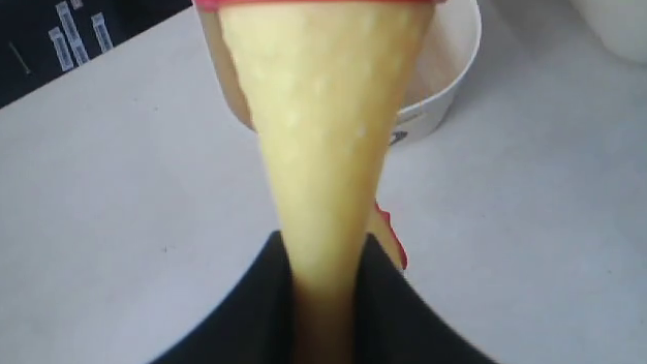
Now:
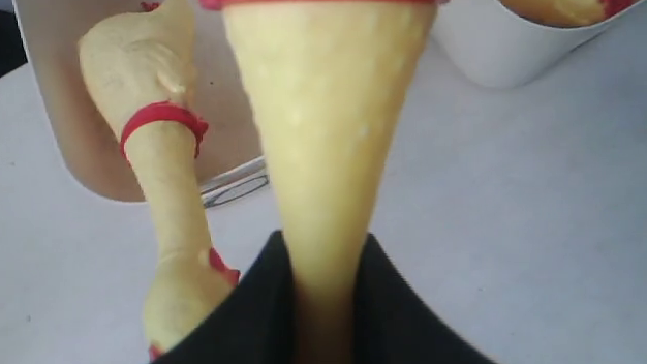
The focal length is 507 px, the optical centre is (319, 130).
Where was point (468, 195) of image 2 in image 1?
[599, 172]
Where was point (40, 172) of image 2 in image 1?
[177, 119]
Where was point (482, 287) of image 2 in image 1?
[608, 267]
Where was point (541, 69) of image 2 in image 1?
out of view
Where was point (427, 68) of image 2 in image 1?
[560, 39]
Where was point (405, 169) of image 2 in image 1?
[530, 140]
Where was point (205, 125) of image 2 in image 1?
hidden
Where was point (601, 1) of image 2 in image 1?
out of view
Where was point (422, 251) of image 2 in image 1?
[544, 225]
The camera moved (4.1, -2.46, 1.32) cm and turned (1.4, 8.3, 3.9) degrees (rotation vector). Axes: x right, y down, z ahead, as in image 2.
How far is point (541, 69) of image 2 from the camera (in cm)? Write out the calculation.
Same point in image 1: out of view, so can't triangulate
Depth ≈ 42.4 cm
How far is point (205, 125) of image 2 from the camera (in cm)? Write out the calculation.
Same point in image 1: hidden, so can't triangulate
Depth ≈ 33.3 cm
